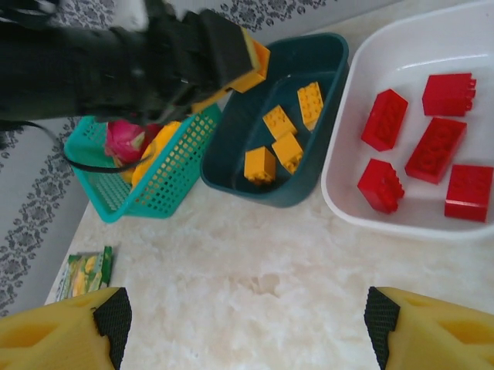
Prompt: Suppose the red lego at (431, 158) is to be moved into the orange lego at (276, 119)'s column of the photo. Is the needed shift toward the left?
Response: Yes

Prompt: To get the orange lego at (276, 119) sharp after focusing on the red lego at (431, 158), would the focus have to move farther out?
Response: Yes

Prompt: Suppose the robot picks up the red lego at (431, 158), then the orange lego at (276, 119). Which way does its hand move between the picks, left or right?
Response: Left

